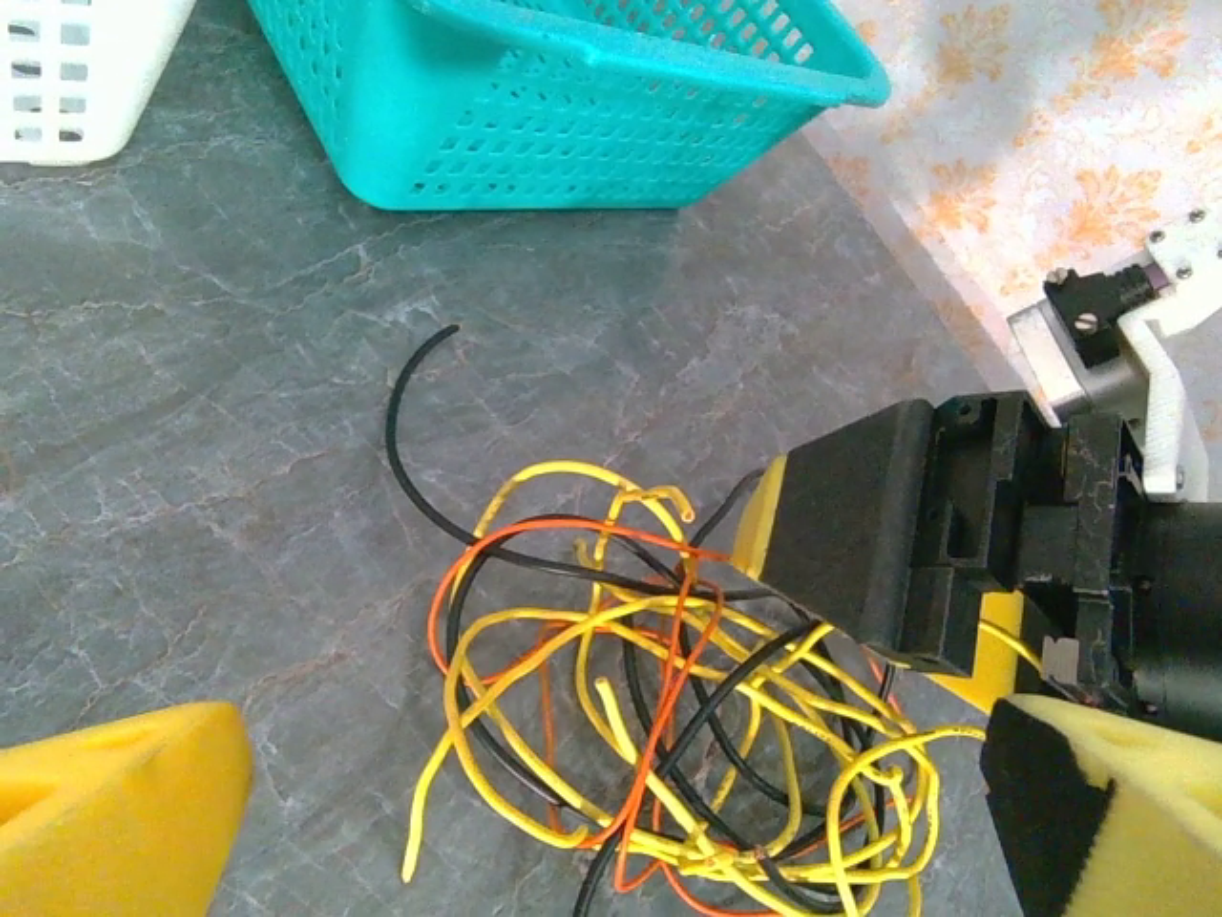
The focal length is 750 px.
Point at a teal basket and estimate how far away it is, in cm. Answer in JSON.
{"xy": [443, 104], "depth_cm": 22.8}
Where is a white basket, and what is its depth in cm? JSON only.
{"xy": [83, 62], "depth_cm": 19.5}
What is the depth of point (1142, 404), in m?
0.194
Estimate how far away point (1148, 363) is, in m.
0.189
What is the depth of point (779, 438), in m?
0.342
